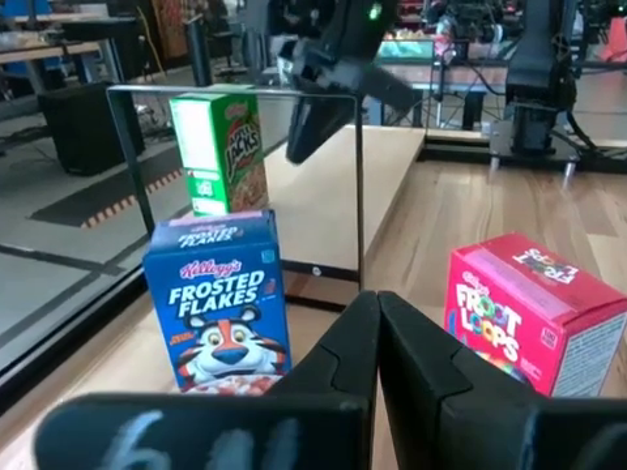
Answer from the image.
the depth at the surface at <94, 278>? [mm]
I'd say 2011 millimetres.

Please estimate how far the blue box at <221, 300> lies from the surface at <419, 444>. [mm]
I'd say 189 millimetres.

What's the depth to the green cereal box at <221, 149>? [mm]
Estimated at 379 millimetres.

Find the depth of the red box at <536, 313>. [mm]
It's roughly 170 millimetres from the lens.

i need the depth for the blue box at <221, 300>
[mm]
244 millimetres or so.

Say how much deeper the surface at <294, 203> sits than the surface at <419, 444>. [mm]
That's about 389 millimetres.

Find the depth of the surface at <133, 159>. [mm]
It's about 373 millimetres away.

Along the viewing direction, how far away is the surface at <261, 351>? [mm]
About 265 millimetres from the camera.

